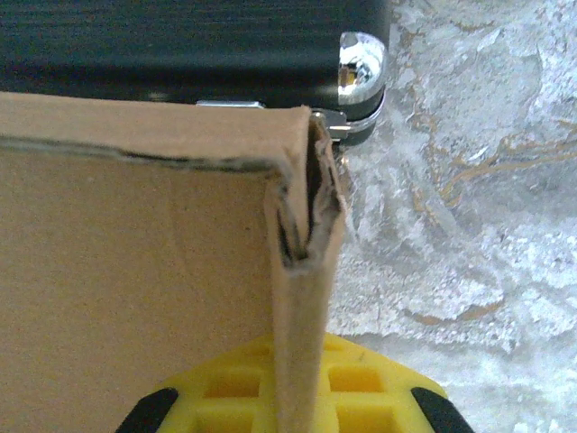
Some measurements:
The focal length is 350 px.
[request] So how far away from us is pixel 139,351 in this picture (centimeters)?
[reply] About 11.1 cm.
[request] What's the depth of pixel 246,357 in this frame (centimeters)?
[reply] About 7.6 cm.
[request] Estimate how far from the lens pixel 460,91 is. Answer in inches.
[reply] About 6.4 in.
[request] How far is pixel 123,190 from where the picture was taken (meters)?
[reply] About 0.085 m.
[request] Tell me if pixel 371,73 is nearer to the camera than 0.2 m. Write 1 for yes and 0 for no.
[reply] 1
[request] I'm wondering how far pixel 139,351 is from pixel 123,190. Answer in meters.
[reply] About 0.056 m.
